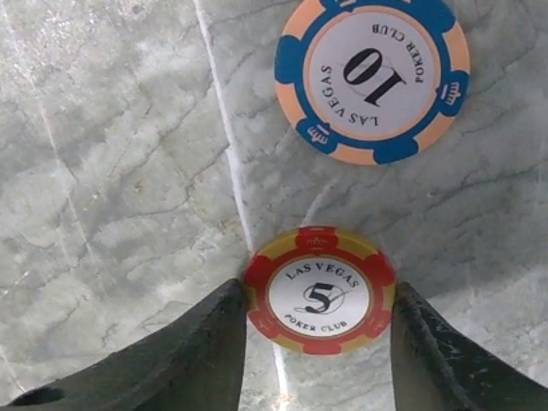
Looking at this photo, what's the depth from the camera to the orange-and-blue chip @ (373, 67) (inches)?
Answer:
4.7 in, roughly.
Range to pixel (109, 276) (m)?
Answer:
About 0.156 m from the camera.
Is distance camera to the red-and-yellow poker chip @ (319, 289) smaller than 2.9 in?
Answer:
no
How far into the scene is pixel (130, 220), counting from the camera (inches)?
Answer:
The camera is 5.8 in from pixel (130, 220).
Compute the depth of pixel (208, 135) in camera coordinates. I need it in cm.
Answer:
Its depth is about 13.2 cm.
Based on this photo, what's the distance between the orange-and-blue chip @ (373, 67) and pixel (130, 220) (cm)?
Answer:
Straight line: 6.9 cm.
